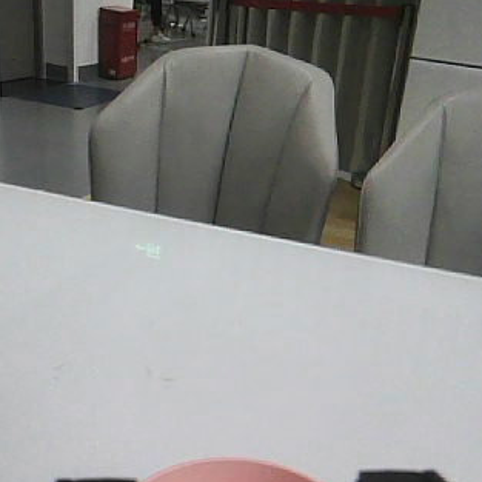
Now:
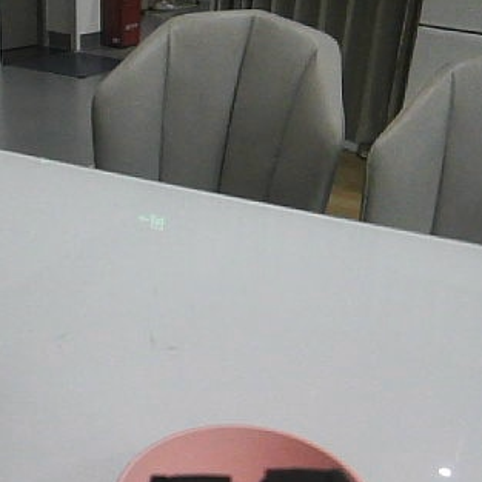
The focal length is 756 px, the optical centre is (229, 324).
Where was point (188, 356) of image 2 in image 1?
[184, 387]
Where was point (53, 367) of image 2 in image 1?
[49, 399]
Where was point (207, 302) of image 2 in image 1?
[203, 333]
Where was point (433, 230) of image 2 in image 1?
[427, 260]
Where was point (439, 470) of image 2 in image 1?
out of view
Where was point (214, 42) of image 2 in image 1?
[210, 76]
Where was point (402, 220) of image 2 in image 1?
[396, 251]
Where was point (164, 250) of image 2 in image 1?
[160, 281]
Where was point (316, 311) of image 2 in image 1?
[311, 342]
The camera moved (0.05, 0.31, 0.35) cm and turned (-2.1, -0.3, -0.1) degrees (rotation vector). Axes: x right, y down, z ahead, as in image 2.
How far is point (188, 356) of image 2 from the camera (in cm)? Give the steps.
In image 1: (184, 387)
Lens distortion: small
Corrected for the turn = (184, 387) rotated by (2.1, 0.3, 0.1) degrees = (188, 359)
Disparity in y = 359 − 356 = 3 px, too small to triangulate
Estimated depth ≈ 62.5 cm
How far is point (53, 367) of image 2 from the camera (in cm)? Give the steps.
In image 1: (49, 399)
Lens distortion: small
Corrected for the turn = (49, 399) rotated by (2.1, 0.3, 0.1) degrees = (54, 371)
Disparity in y = 371 − 367 = 4 px, too small to triangulate
Estimated depth ≈ 59.2 cm
